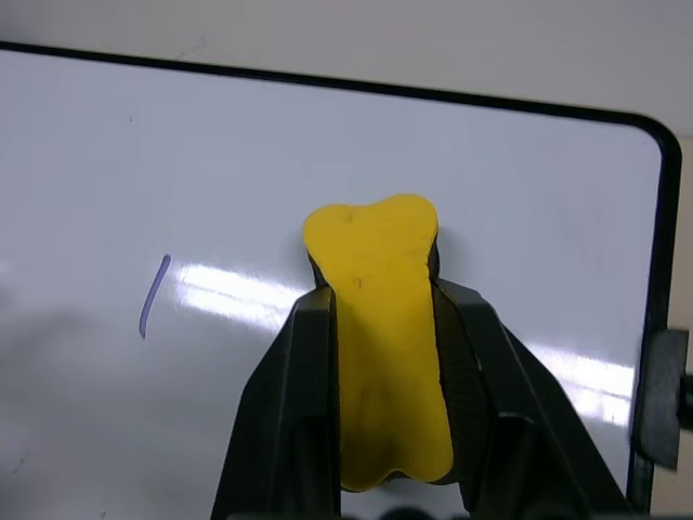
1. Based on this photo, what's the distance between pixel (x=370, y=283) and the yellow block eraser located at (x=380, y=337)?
1.3 cm.
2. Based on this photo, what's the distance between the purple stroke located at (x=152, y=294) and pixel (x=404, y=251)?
7.9 cm.
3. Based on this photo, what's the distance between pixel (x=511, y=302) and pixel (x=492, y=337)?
4.4 cm.
